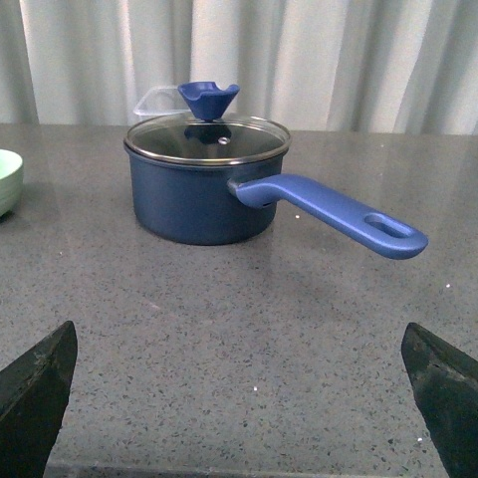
[INFO] lateral correction for the long blue handle at <330, 210>: Right
[INFO] end effector to the long blue handle at <330, 210> axial: 15.5 centimeters
